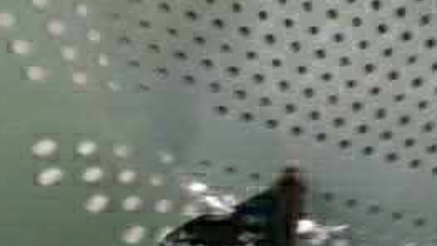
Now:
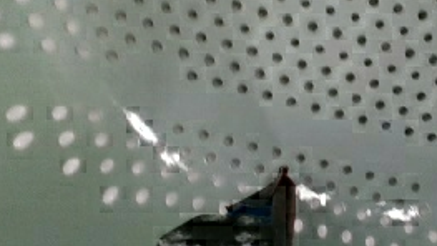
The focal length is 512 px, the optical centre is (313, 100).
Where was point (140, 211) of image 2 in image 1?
out of view
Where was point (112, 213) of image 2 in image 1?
out of view
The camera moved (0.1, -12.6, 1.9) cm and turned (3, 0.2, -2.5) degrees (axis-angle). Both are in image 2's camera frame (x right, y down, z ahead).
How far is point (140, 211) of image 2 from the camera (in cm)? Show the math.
Same point in image 1: out of view, so can't triangulate
Depth by eye ≈ 18.3 cm
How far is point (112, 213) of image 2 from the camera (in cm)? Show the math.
Same point in image 1: out of view, so can't triangulate
Depth by eye ≈ 18.3 cm
